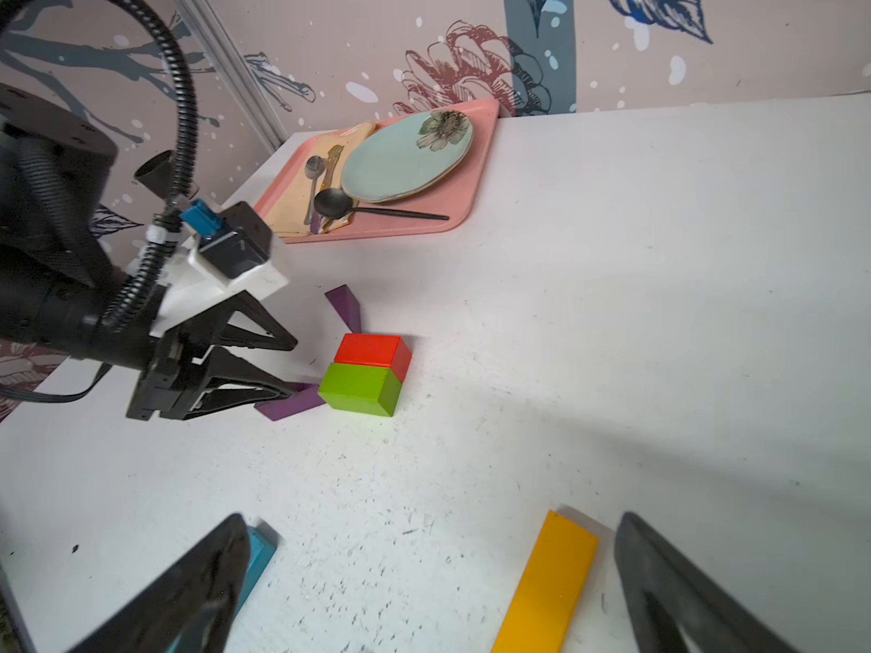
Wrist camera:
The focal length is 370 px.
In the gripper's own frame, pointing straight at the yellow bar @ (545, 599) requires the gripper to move down.
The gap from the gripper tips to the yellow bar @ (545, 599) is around 5.8 inches.
